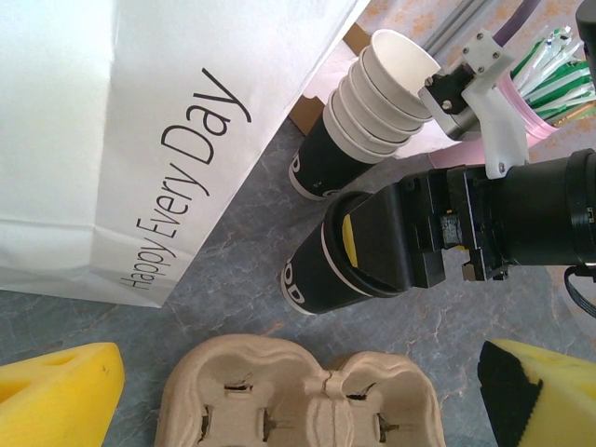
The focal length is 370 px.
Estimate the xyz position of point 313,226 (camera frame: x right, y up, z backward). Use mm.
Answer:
(22, -3, -412)

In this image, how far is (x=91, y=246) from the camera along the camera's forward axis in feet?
0.671

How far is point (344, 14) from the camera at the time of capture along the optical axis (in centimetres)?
9.3

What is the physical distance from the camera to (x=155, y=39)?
0.338ft

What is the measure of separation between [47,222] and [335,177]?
267 mm

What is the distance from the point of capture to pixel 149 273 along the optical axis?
232 mm

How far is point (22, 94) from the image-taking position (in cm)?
11.6

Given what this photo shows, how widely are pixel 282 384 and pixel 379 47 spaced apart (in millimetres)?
280

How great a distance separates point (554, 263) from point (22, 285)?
0.316 m

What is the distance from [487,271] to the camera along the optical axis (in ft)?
0.611

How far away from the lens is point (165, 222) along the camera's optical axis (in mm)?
181

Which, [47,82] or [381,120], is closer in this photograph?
[47,82]

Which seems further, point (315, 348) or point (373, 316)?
point (373, 316)

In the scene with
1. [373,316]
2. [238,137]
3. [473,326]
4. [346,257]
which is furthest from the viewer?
[473,326]

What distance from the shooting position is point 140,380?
10.33 inches

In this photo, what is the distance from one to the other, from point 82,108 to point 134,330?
200 mm

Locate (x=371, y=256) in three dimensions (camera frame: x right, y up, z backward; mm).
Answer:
(48, -20, -228)
